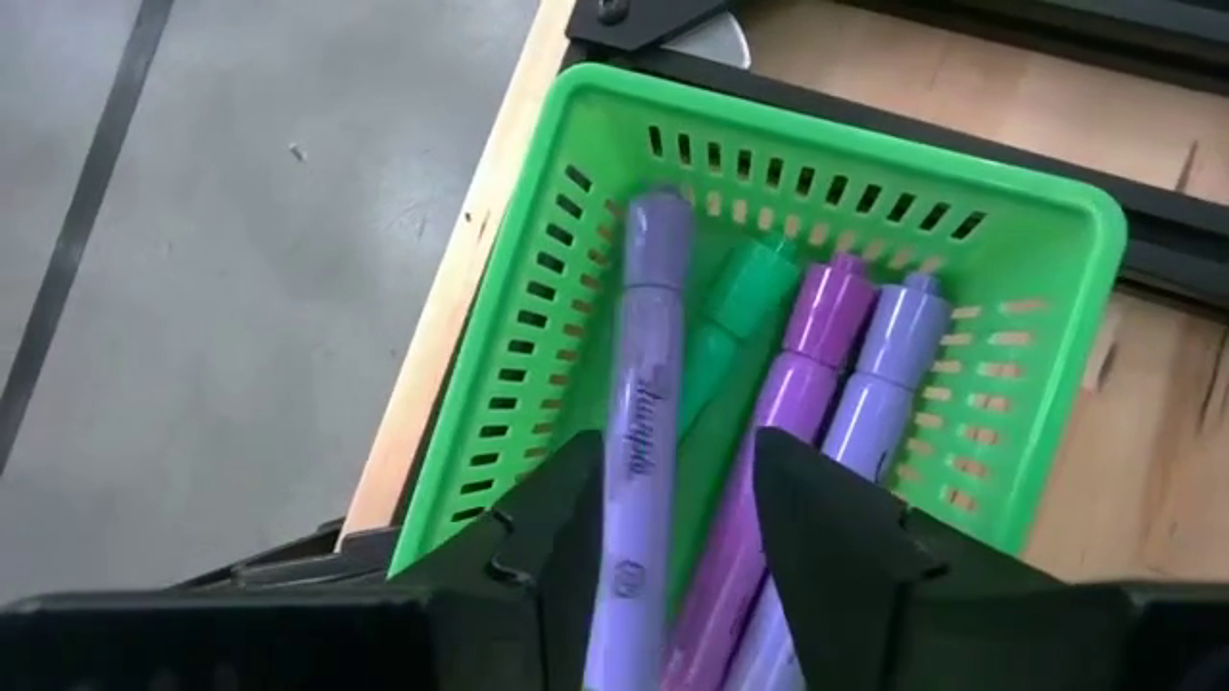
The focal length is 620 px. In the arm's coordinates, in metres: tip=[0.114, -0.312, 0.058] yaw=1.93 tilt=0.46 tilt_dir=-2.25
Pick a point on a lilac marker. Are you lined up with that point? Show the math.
Lilac marker: pixel (640, 415)
Going straight down, the gripper lands at: (719, 420)
Offset right in the image: about -0.018 m
Offset up in the image: about 0.003 m
Image right, in the arm's axes = (cos(yaw), sin(yaw)) = (cos(1.93), sin(1.93)) = (-0.352, 0.936)
Image up, in the arm's axes = (-sin(yaw), cos(yaw)) = (-0.936, -0.352)
Move = offset right * image right + offset up * image up = -0.018 * (-0.352, 0.936) + 0.003 * (-0.936, -0.352) = (0.004, -0.018) m
New position = tip + move = (0.114, -0.312) + (0.004, -0.018) = (0.118, -0.330) m
Length of the move = sqrt(0.004^2 + (-0.018)^2) = 0.018 m
Lined up (within 0.02 m)? 0.018 < 0.02, so yes
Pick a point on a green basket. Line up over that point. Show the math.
Green basket: pixel (575, 212)
Going straight down, the gripper lands at: (719, 420)
Offset right in the image: about -0.033 m
Offset up in the image: about 0.053 m
Image right, in the arm's axes = (cos(yaw), sin(yaw)) = (cos(1.93), sin(1.93)) = (-0.352, 0.936)
Image up, in the arm's axes = (-sin(yaw), cos(yaw)) = (-0.936, -0.352)
Move = offset right * image right + offset up * image up = -0.033 * (-0.352, 0.936) + 0.053 * (-0.936, -0.352) = (-0.038, -0.050) m
New position = tip + move = (0.114, -0.312) + (-0.038, -0.050) = (0.076, -0.362) m
Length of the move = sqrt((-0.038)^2 + (-0.050)^2) = 0.063 m
Lined up to begin with (within 0.02 m)? 0.063 >= 0.02, so no
